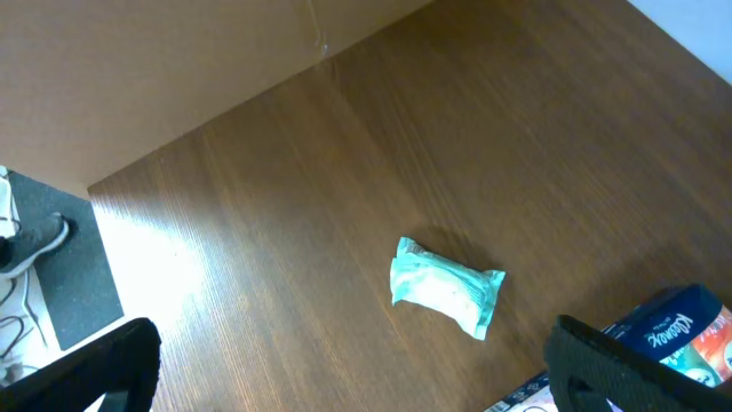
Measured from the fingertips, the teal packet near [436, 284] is 31 cm away.
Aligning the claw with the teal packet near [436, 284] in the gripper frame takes 7 cm to the right and 17 cm down.
